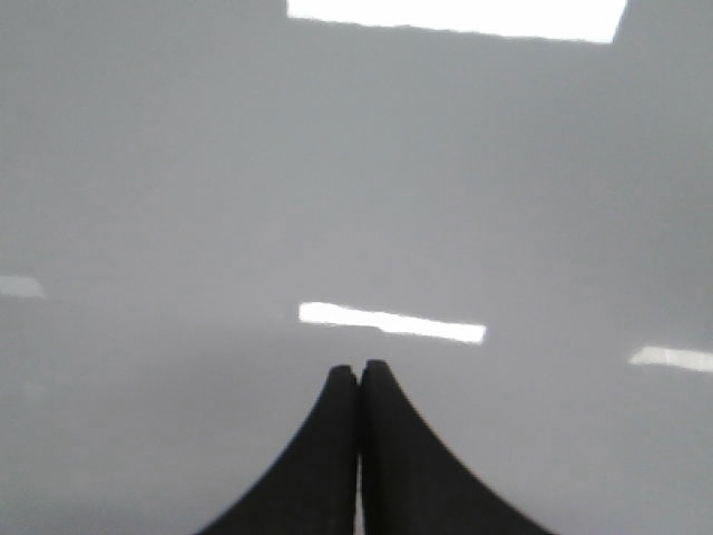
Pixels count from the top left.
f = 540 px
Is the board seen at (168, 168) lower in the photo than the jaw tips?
no
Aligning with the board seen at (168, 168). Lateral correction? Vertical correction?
left by 7.1 cm and up by 2.9 cm
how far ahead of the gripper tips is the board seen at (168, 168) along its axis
10.7 cm
